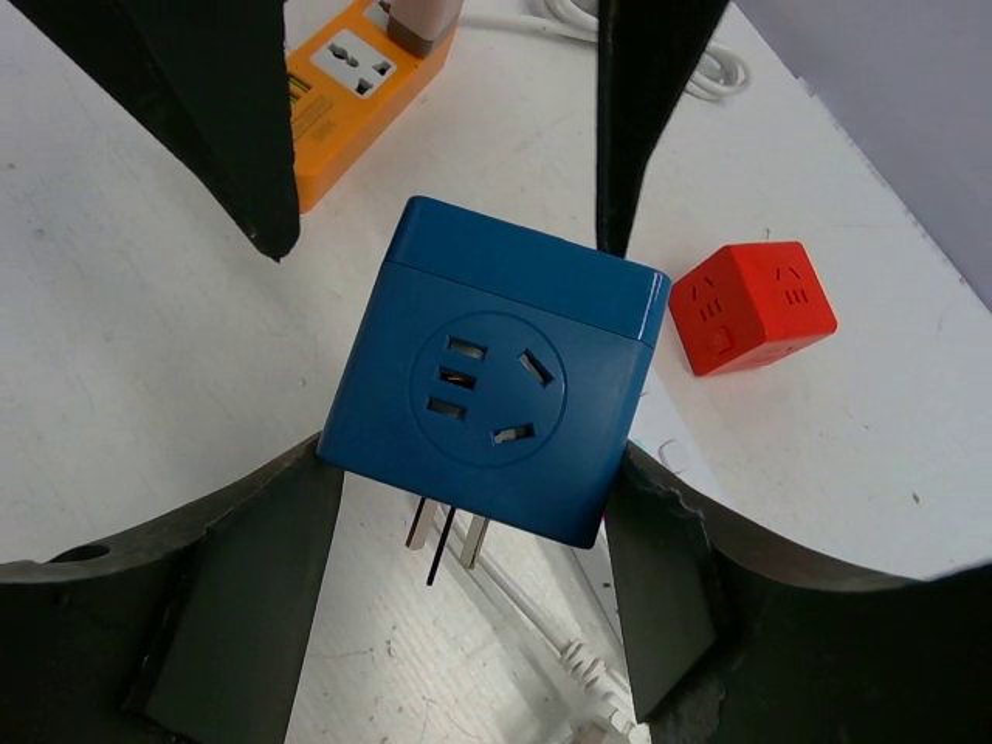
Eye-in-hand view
<question>If the image were flipped so that left becomes right, which side of the white power strip at pixel <659, 433> would the blue cube plug be on, left or right?</question>
<answer>Right.</answer>
<question>Applying a synthetic depth-of-field filter focused right near the lens, which would lose more detail, the blue cube plug or the orange power strip at pixel <352, 81>?</question>
<answer>The orange power strip.</answer>
<question>If the blue cube plug gets picked up only if it is not closer to the camera than the orange power strip at pixel <352, 81>, does the blue cube plug get picked up?</question>
<answer>No.</answer>
<question>Sorting the blue cube plug and the orange power strip at pixel <352, 81> by pixel row counted from the top, smallest first, which ends up first in the list: the blue cube plug or the orange power strip at pixel <352, 81>?</question>
<answer>The orange power strip.</answer>
<question>Tearing strips off a print of this image starting at its top, which of the orange power strip at pixel <352, 81> or the blue cube plug is torn away first?</question>
<answer>The orange power strip.</answer>
<question>If the white power strip at pixel <659, 433> shifted slightly right in the frame, would the horizontal distance between the white power strip at pixel <659, 433> and the blue cube plug shrink?</question>
<answer>No.</answer>
